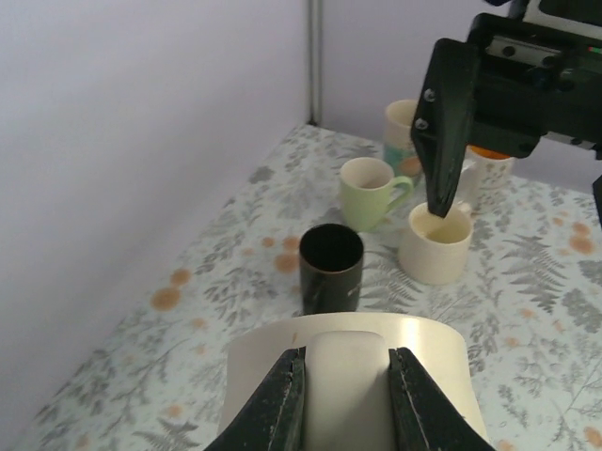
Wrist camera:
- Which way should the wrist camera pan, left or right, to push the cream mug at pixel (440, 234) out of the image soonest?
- Left.
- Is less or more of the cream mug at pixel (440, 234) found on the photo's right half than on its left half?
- More.
